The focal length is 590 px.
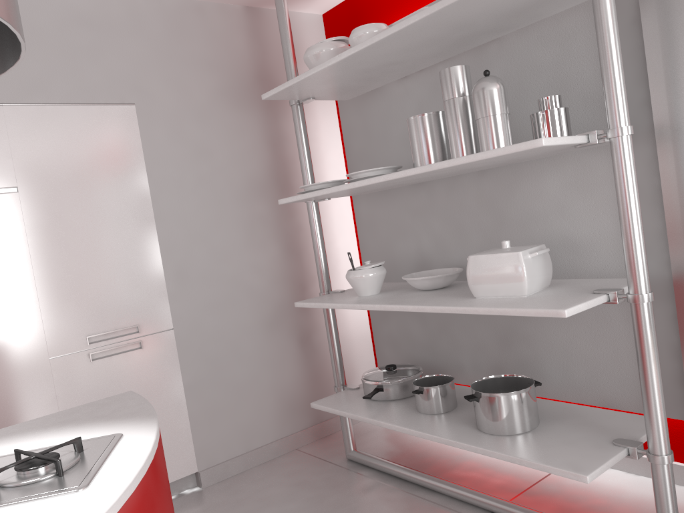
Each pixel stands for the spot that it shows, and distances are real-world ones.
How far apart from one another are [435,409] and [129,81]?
219 centimetres

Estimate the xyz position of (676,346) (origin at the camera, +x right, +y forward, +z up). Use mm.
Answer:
(1175, 2082, -316)

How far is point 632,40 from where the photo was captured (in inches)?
80.2

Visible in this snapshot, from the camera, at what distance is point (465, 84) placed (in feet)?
6.87

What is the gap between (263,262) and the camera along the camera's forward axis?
3429mm

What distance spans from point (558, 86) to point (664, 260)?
76cm

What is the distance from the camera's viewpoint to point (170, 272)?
3091mm

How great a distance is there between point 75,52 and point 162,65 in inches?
17.0

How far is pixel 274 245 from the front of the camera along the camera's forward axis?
3.48 metres

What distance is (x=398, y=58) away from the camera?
248 centimetres

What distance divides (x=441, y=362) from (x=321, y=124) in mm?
1674

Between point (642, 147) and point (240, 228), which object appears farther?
point (240, 228)

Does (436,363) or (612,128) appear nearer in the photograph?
(612,128)

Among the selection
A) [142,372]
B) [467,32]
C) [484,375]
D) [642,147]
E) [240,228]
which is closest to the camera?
[642,147]

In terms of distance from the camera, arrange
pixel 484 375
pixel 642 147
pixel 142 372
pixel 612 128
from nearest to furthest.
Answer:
pixel 612 128 → pixel 642 147 → pixel 484 375 → pixel 142 372

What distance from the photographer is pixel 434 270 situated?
2759 millimetres

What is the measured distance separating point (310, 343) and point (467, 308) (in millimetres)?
1715

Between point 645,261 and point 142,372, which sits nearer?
point 645,261

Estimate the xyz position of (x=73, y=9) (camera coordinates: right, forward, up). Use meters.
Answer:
(-1.29, 2.86, 1.19)

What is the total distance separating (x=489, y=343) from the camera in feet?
8.98

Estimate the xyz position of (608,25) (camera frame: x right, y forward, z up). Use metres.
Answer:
(0.79, 1.76, 0.69)

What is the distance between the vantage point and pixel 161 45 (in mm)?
3117

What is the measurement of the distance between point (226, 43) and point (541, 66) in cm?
183
